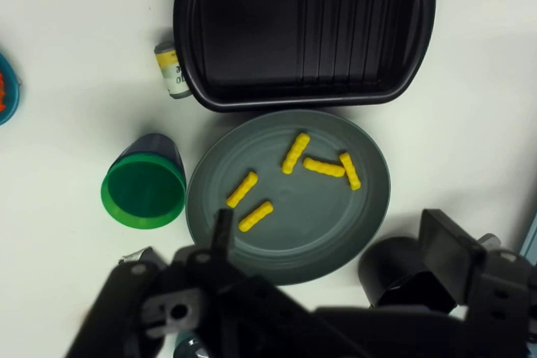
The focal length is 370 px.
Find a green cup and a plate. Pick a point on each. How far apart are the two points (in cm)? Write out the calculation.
Green cup: pixel (143, 221), depth ≈ 39.3 cm
Plate: pixel (293, 245), depth ≈ 52.5 cm
Gap across the image ≈ 17.8 cm
Depth gap = 52.5 - 39.3 = 13.2 cm
Straight-line distance = √(gap across the image² + depth gap²) = √(17.8² + 13.2²) = 22.2 cm
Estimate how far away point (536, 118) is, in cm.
47.9
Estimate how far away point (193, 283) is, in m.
0.112
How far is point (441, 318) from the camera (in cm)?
9.3
